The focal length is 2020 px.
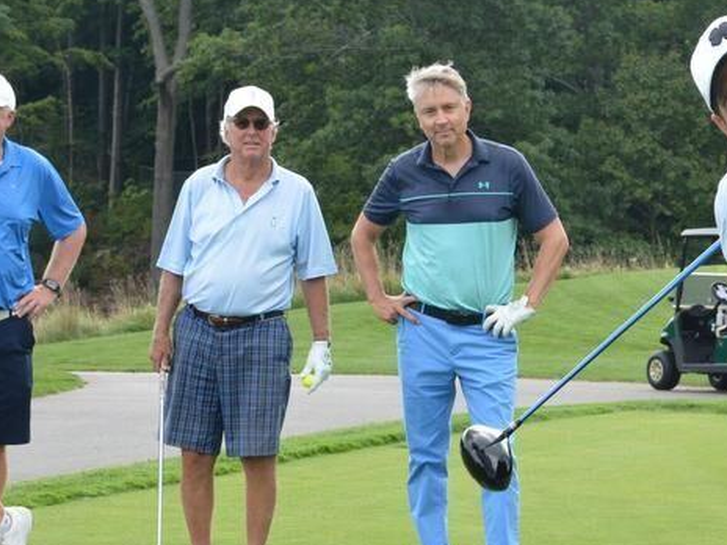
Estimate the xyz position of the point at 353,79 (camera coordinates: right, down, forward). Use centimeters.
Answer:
(-22, -468, 4970)

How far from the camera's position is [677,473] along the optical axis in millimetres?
10607

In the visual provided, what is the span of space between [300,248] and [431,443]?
36.4 inches

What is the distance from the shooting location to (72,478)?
10522 millimetres

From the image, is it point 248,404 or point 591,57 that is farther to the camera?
point 591,57

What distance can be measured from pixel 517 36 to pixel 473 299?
44197 millimetres

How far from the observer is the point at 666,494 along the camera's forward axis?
981 centimetres

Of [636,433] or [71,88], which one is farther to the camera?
[71,88]

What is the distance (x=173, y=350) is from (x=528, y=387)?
1099 cm

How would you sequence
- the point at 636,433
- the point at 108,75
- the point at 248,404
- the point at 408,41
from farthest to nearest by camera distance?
the point at 108,75 > the point at 408,41 > the point at 636,433 > the point at 248,404

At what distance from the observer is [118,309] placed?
31.5 metres

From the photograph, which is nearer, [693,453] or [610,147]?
[693,453]

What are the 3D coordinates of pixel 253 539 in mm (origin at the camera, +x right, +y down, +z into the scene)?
(-406, 981, 7456)

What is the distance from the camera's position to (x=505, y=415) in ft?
24.3

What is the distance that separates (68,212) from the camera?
821cm

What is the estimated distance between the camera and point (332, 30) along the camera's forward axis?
49608mm

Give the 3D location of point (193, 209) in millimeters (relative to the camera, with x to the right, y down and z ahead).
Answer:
(-632, -234, 7708)

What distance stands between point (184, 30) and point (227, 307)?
51.6 metres

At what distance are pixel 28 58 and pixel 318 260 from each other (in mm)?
52937

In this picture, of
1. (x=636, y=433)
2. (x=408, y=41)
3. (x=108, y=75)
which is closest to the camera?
(x=636, y=433)

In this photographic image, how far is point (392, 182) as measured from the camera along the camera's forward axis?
751cm

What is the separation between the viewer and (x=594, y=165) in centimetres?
5453

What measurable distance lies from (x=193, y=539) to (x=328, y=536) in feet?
4.68
